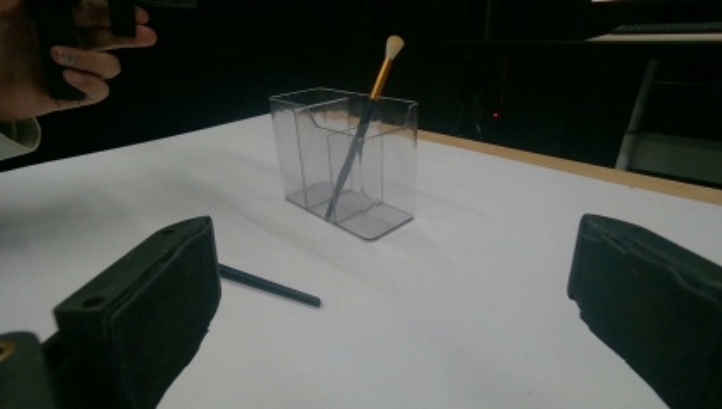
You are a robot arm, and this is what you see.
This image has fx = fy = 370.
### The point at (152,253) vs the point at (668,200): is the first one farther from the camera? Write 1 for yes and 0 for no.
0

### What's farther from the viewpoint: the point at (460,295) or the point at (620,208)?
The point at (620,208) is more distant.

### Could you estimate how far the point at (239,77) is from the camera (centimetres)? Roughly is fine.
114 cm.

### Between the point at (440,161) and the point at (220,220), which is further from where the shot was taken?
The point at (440,161) is further away.

### How far is it from the point at (152,253) over to the point at (440,161) (centimetres)? Roughly is fine.
Close to 42 cm.

### How far is the point at (220,220) away from the point at (668,200) (centimetres)? Roughly is fine.
roughly 42 cm

